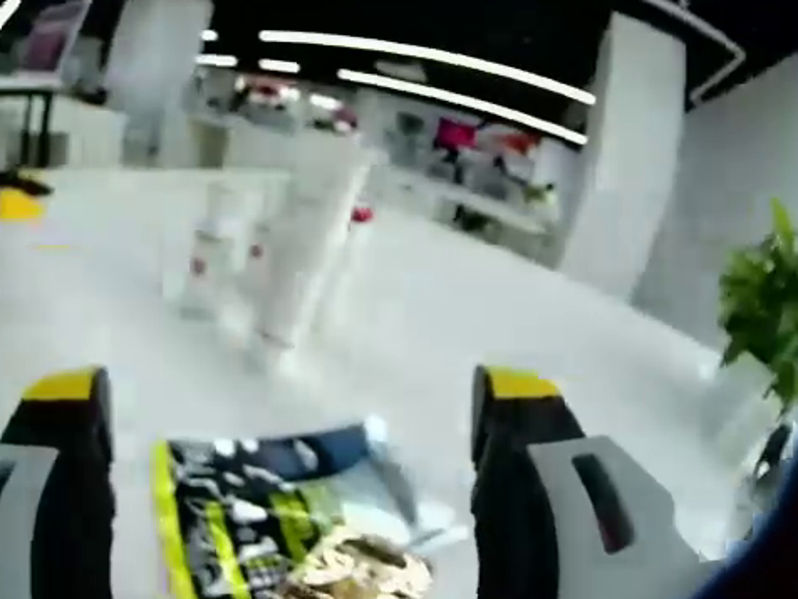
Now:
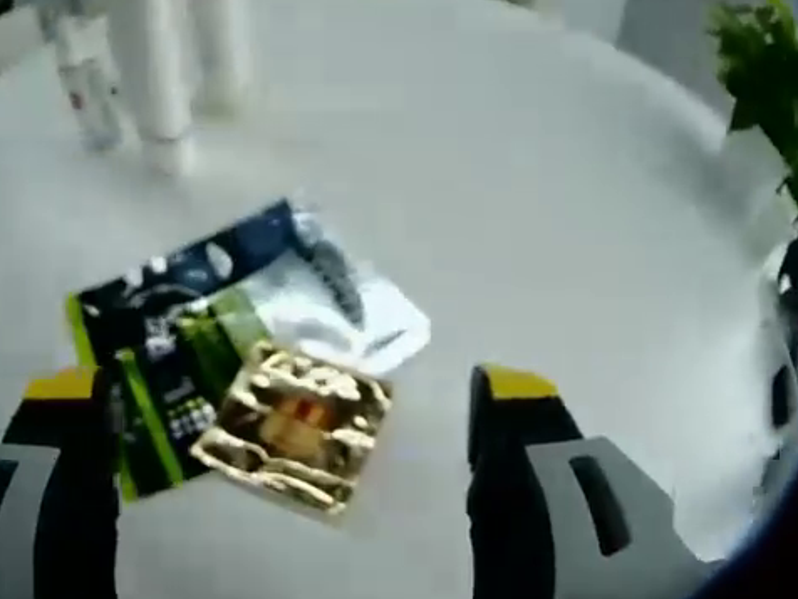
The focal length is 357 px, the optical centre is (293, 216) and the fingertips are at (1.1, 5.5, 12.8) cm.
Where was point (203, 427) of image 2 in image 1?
[279, 579]
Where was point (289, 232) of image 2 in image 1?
[364, 448]
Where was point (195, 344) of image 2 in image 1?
[278, 516]
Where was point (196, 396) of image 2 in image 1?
[275, 554]
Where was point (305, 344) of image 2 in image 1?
[371, 530]
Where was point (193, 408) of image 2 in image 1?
[271, 563]
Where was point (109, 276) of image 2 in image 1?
[199, 435]
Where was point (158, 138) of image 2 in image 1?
[270, 337]
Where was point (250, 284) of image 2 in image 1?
[331, 482]
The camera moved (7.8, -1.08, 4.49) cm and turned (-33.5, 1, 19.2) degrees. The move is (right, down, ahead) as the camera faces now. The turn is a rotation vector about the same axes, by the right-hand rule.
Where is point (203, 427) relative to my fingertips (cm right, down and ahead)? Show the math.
Match in image 1: (279, 579)
Lens distortion: too large to triangulate
Depth ≈ 13.6 cm
Right of the camera ≈ -4.0 cm
Down from the camera ≈ 9.4 cm
Offset = (right, down, depth) - fingertips = (-4.0, 9.4, 13.6) - (1.1, 5.5, 12.8) = (-5.1, 3.9, 0.8) cm
Between the fingers? no
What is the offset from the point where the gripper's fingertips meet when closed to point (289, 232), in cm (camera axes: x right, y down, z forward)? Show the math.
Match in image 1: (364, 448)
Lens distortion: too large to triangulate
Depth ≈ 22.1 cm
Right of the camera = (x - centre x) · depth / focal length = (289 - 293) · 22.1 / 357 = -0.2 cm
Down from the camera = (y - centre y) · depth / focal length = (232 - 216) · 22.1 / 357 = 1.0 cm
Offset = (right, down, depth) - fingertips = (-0.2, 1.0, 22.1) - (1.1, 5.5, 12.8) = (-1.3, -4.5, 9.3) cm
Between the fingers? no
